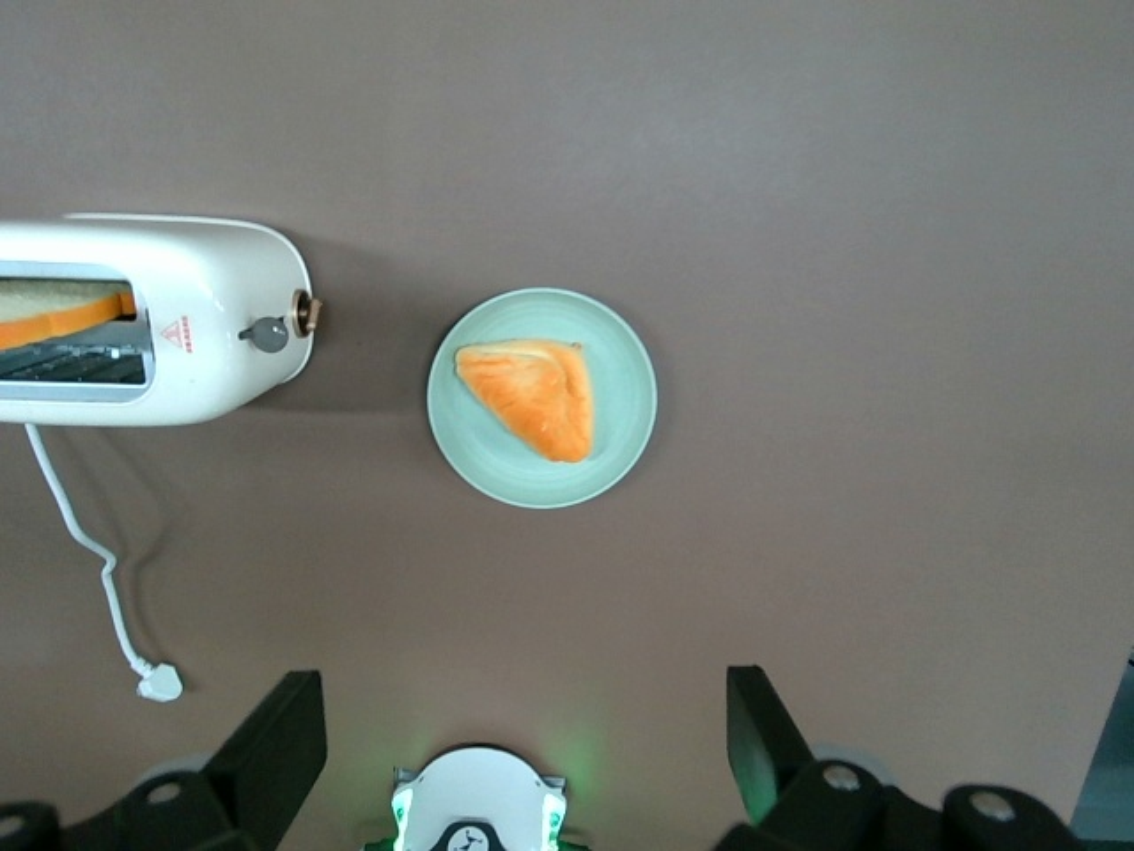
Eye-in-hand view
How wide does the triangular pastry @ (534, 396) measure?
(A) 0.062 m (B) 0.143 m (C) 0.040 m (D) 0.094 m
D

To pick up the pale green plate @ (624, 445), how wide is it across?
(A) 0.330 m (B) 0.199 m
B

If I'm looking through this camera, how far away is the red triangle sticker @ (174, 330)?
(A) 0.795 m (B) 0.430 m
B

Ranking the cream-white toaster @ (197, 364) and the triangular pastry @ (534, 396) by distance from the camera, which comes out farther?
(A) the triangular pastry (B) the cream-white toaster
A

